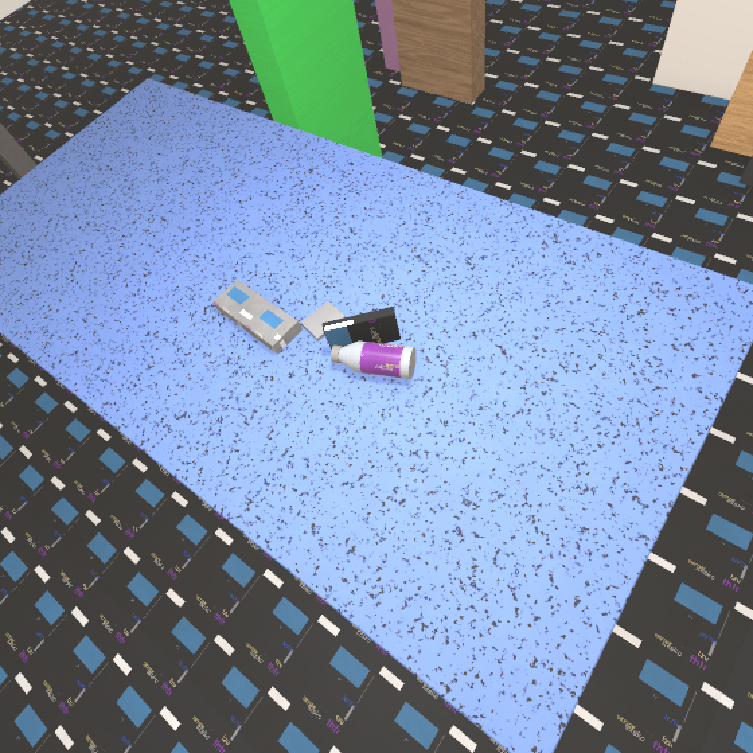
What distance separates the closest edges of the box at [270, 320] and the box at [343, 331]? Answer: about 7.5 centimeters
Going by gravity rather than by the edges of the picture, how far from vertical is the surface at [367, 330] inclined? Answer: about 0 deg
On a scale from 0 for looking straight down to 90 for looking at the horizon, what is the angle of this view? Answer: about 31 deg
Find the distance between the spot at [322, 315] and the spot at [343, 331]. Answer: about 10.9 centimeters
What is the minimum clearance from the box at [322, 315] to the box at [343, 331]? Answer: about 3.0 centimeters
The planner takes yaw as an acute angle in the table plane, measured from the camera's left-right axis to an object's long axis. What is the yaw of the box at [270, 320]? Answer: about 41 deg
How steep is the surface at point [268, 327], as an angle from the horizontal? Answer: about 0 deg
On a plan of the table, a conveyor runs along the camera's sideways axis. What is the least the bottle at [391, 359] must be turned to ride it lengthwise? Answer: about 14 deg
